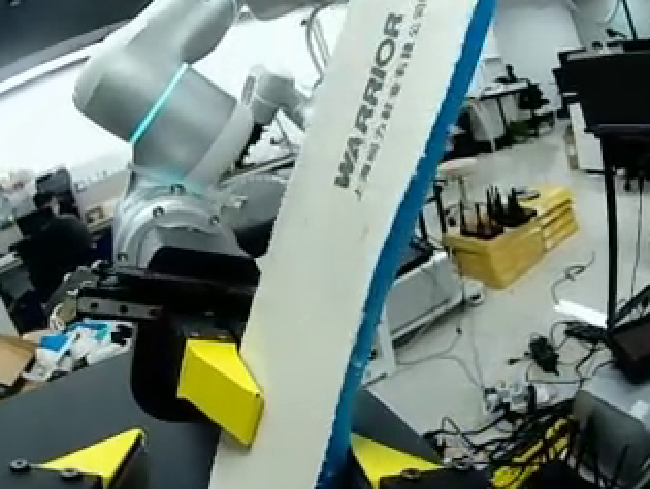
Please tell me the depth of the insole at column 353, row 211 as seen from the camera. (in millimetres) 106
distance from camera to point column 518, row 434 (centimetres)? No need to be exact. 114
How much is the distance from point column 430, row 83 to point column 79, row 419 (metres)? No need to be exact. 0.54
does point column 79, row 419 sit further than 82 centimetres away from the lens No.
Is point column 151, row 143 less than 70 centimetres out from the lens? Yes.
